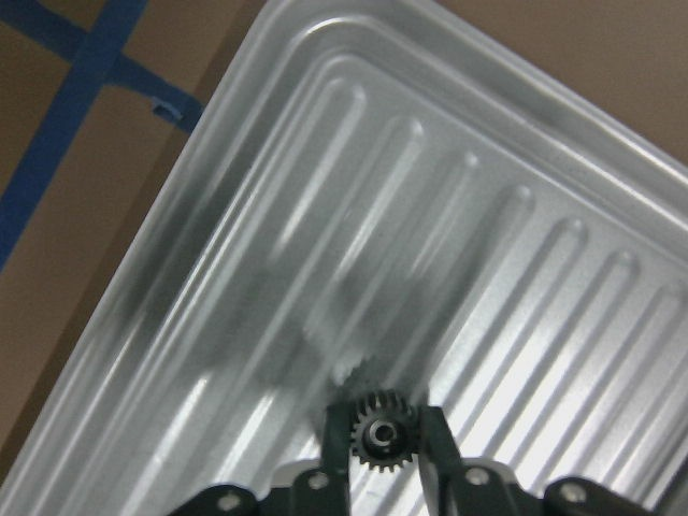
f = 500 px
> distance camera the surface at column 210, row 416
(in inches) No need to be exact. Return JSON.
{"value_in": 6}
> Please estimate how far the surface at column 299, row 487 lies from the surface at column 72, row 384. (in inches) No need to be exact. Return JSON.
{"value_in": 3}
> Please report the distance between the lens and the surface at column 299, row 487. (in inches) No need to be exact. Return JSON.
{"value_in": 4}
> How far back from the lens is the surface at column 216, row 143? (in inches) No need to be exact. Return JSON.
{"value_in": 6}
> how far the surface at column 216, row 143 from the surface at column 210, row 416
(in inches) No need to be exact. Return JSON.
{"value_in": 3}
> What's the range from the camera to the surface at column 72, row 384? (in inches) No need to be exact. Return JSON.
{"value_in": 6}
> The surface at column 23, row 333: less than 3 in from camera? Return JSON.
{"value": false}
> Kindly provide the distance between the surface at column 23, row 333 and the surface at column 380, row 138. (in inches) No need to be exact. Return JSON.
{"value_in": 5}
